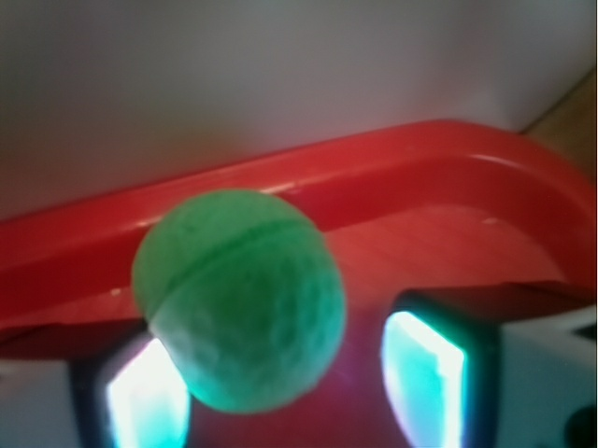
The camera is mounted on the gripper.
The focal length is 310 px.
Operator: Please report the distance between the lens and the spot at pixel (241, 80). Use millimeters.
Robot: ~57 millimetres
Operator: The spot at pixel (355, 101) is how far from the camera, in millimeters?
Robot: ~69 millimetres
Operator: what is distance between the spot at pixel (241, 80) and the spot at pixel (355, 101)
Use millimeters.
Robot: ~27 millimetres
Operator: Depth to the spot at pixel (306, 183), please. Use millimeters.
Robot: ~73 millimetres
Operator: Please report the distance between the lens and the spot at pixel (344, 408). Use millimeters.
Robot: ~70 millimetres
Operator: dist the spot at pixel (489, 145) to the spot at pixel (306, 183), in millimeters?
Robot: ~52 millimetres
Operator: Not the pixel distance, the real one: how far is the spot at pixel (84, 260) from the spot at pixel (344, 408), in millimeters?
Robot: ~69 millimetres
